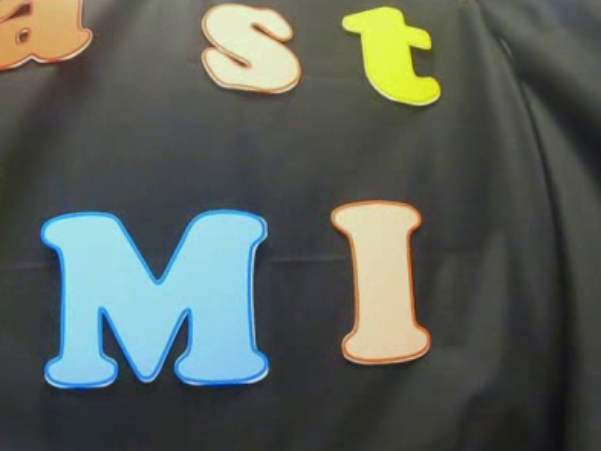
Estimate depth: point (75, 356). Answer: 0.620 m.
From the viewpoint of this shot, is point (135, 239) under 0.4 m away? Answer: No.
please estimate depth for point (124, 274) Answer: 0.671 m.
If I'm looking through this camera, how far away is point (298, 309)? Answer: 0.738 m.
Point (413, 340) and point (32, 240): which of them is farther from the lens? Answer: Point (413, 340).
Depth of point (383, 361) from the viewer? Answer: 0.753 m.
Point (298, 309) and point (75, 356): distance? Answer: 0.346 m.
